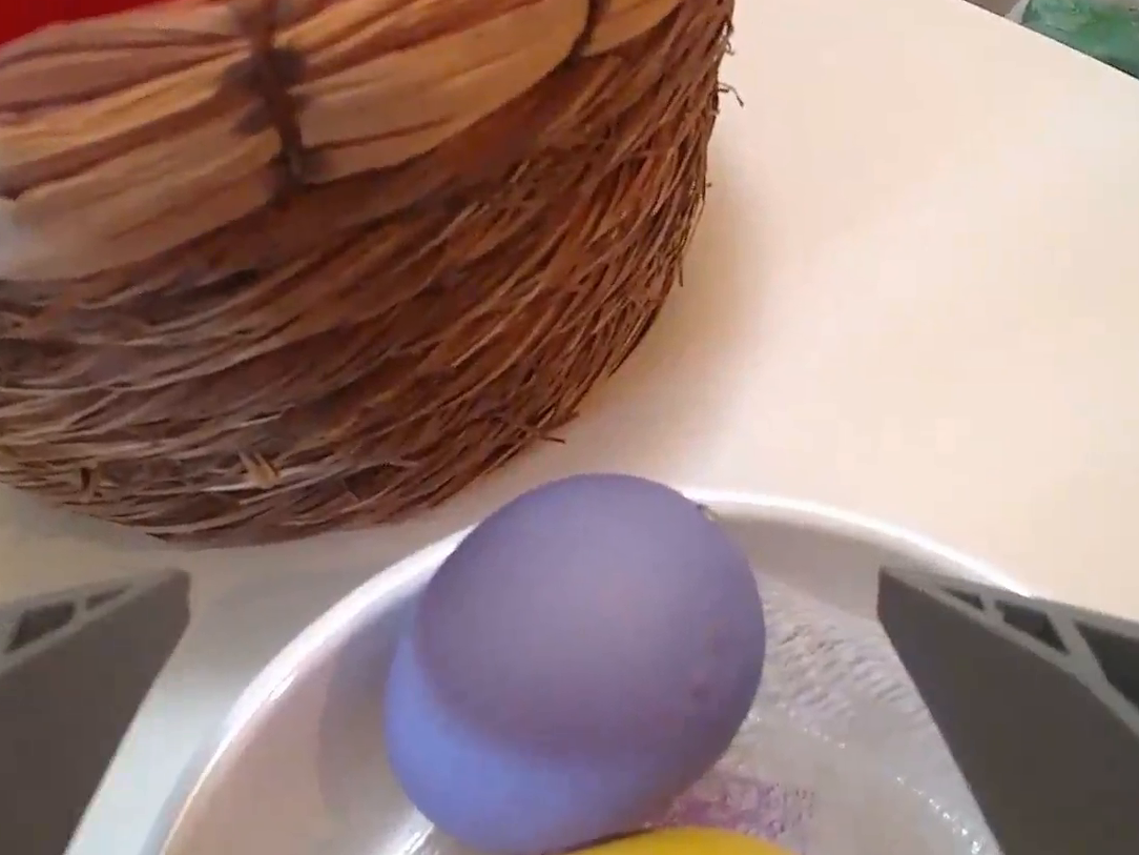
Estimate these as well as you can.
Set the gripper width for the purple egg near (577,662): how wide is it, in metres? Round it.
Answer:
About 0.05 m.
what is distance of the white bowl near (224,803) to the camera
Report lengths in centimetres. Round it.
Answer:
About 12 cm.
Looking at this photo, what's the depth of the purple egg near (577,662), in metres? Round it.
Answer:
About 0.11 m.
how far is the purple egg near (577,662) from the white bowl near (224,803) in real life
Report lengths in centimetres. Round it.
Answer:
About 5 cm.
